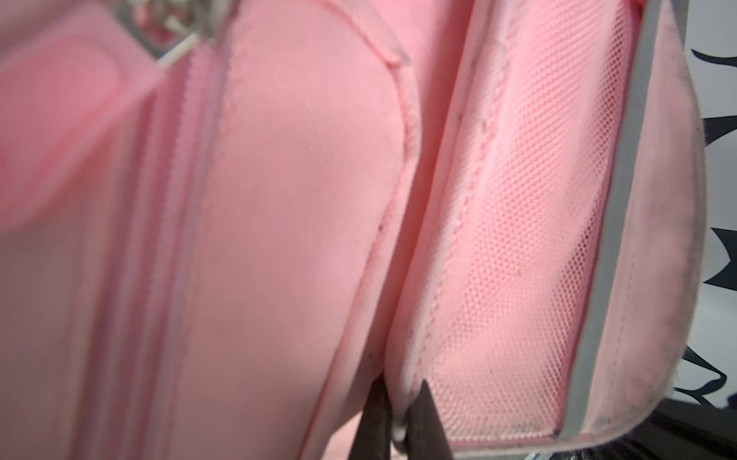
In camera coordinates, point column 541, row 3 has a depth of 8 centimeters.
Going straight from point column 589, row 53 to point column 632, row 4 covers 4 centimeters.
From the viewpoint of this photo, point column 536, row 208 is 9 centimeters away.
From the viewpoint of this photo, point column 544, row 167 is 9 centimeters away.
